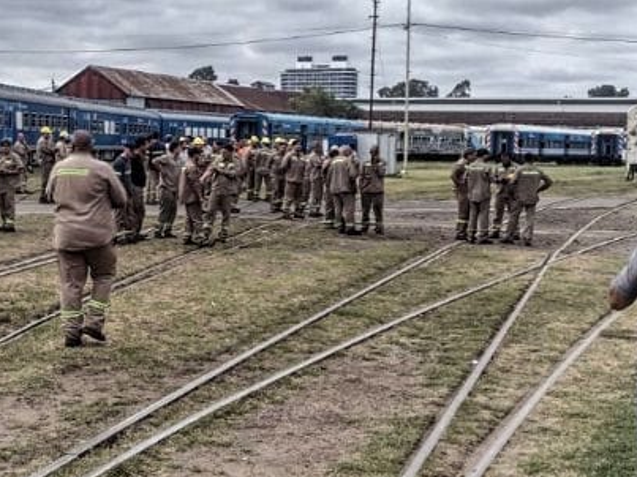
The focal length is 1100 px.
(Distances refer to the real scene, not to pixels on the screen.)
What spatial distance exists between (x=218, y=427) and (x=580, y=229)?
1884 cm

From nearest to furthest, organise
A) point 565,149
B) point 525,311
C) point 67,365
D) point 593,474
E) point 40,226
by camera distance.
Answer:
point 593,474 < point 67,365 < point 525,311 < point 40,226 < point 565,149

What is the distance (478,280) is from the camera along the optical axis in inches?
632

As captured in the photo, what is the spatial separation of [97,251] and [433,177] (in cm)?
3961

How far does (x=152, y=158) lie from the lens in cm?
2319

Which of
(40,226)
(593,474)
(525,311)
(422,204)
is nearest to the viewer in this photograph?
(593,474)

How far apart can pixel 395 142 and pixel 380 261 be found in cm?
4211

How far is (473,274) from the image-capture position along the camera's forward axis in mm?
16727

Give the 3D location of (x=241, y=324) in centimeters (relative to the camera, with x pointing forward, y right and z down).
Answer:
(1148, -81, 89)

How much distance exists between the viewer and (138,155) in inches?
813

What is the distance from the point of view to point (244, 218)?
24.9 meters

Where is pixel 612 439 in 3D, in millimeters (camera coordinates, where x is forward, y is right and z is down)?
(7534, 1837, 1271)

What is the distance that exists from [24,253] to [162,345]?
21.9 ft

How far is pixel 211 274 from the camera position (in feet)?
49.7

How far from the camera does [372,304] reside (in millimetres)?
13339

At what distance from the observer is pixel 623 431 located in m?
7.77

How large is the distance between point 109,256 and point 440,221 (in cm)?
1697

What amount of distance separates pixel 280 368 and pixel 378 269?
289 inches

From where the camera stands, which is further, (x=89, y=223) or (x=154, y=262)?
(x=154, y=262)

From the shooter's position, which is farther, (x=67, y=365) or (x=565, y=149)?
(x=565, y=149)

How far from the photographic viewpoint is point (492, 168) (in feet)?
69.8

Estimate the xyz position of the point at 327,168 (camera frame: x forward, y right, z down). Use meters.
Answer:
(25.28, 0.19, -1.60)

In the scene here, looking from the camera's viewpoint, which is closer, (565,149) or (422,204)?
(422,204)
